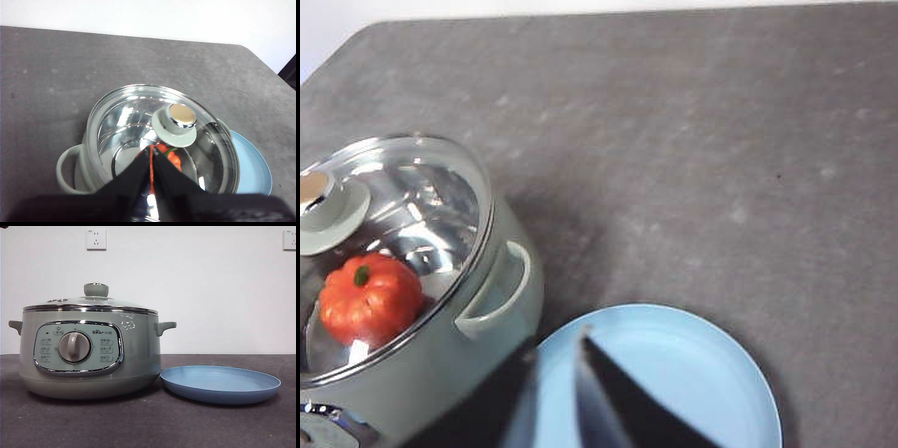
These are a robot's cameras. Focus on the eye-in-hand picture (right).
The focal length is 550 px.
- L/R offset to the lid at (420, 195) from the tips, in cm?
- Left 12.4 centimeters
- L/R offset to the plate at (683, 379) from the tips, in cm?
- Right 9.6 centimeters
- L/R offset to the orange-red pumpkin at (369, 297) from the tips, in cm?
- Left 14.4 centimeters
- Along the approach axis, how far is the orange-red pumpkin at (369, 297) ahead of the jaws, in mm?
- 267 millimeters
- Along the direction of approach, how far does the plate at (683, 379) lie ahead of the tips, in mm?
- 237 millimeters
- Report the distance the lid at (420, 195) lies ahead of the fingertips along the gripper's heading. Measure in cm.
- 37.1 centimeters
